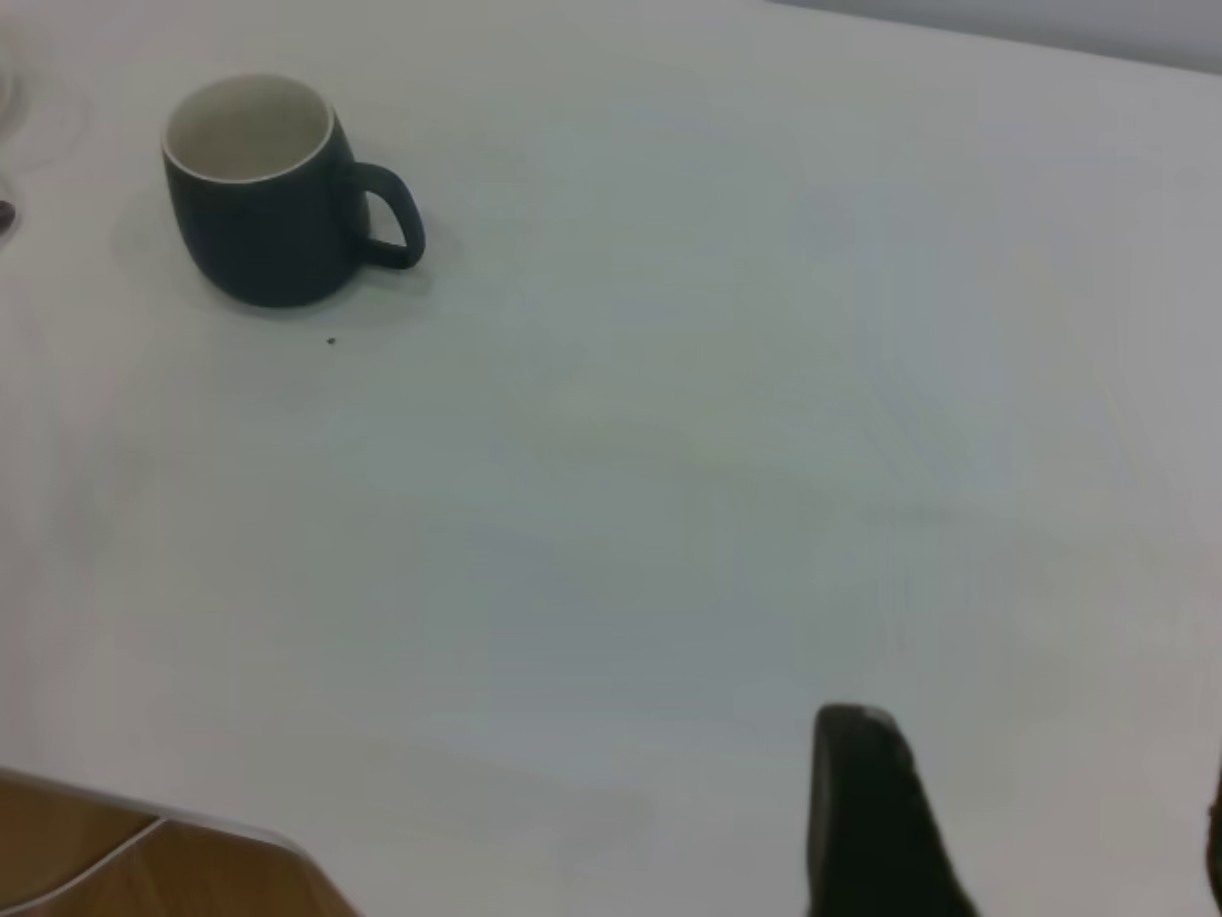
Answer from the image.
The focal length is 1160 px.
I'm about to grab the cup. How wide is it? around 9.1 cm
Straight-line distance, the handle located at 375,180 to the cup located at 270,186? around 5.6 cm
